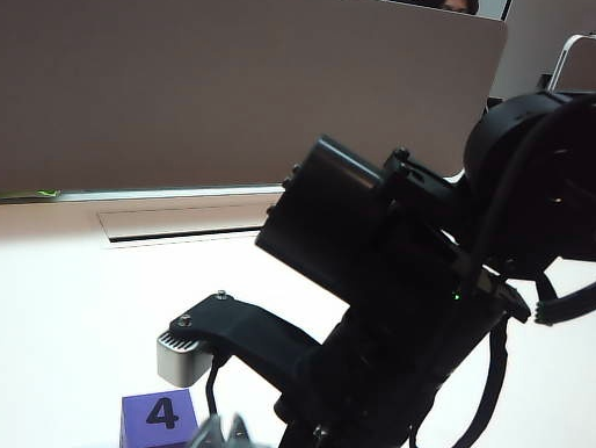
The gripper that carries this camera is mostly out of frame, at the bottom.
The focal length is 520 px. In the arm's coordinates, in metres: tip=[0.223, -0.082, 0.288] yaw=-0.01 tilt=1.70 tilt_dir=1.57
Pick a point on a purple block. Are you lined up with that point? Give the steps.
Purple block: pixel (159, 425)
Where the gripper would land if lowered vertically: below the picture
Gap right in the picture ≈ -0.051 m
Gap up in the picture ≈ 0.223 m
Picture right, in the arm's axes = (cos(yaw), sin(yaw)) = (cos(-0.01), sin(-0.01)) = (1.000, -0.010)
Picture up, in the arm's axes = (-sin(yaw), cos(yaw)) = (0.010, 1.000)
Move = gap right × picture right + gap up × picture up = -0.051 × (1.000, -0.010) + 0.223 × (0.010, 1.000) = (-0.049, 0.224) m
New position = tip + move = (0.223, -0.082) + (-0.049, 0.224) = (0.174, 0.142) m
Length of the move = √((-0.049)² + 0.224²) = 0.229 m
Lined up (within 0.02 m)? 0.229 ≥ 0.02, so no
